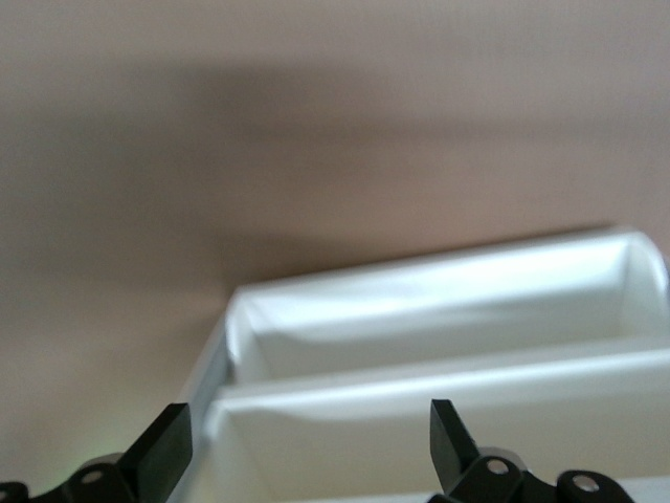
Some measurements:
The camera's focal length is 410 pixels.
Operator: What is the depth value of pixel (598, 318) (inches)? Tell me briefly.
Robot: Maybe 9.8 in.
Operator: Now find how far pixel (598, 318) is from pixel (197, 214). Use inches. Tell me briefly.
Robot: Somewhere around 10.2 in.
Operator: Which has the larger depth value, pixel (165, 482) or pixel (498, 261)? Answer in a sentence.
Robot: Pixel (498, 261) is further.
